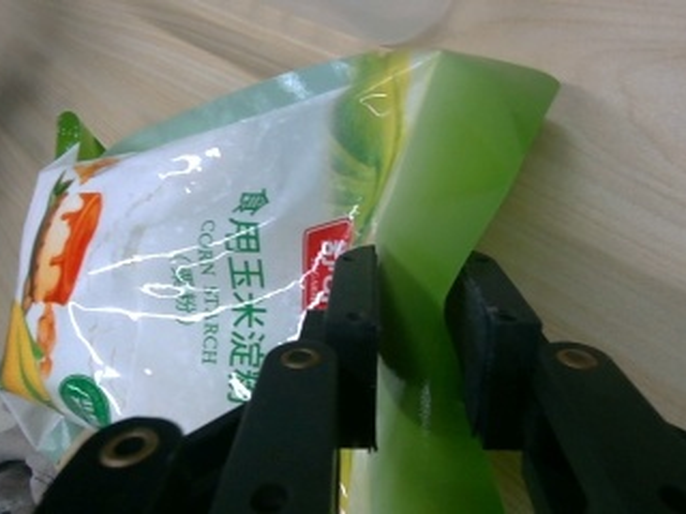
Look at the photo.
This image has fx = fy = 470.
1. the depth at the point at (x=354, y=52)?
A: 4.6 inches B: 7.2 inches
B
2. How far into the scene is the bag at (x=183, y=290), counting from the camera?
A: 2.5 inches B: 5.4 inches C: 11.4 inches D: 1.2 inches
B
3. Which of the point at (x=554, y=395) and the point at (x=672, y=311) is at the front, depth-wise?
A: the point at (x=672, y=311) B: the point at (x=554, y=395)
B
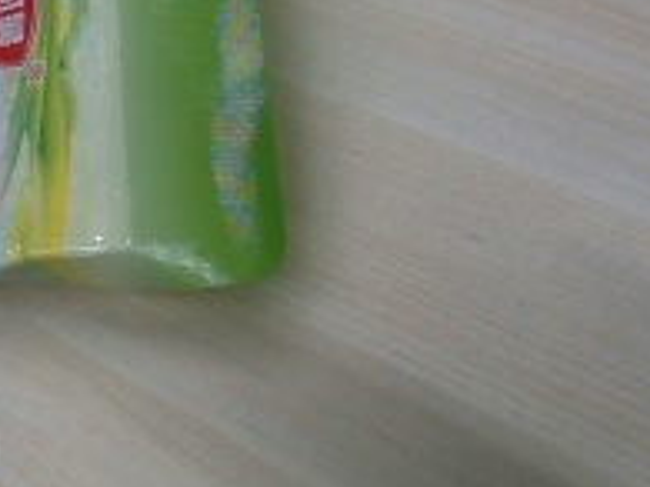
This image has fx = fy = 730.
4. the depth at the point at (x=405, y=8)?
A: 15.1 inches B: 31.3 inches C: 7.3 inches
C
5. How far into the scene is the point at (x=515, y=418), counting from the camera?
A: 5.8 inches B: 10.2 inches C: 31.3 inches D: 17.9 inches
A
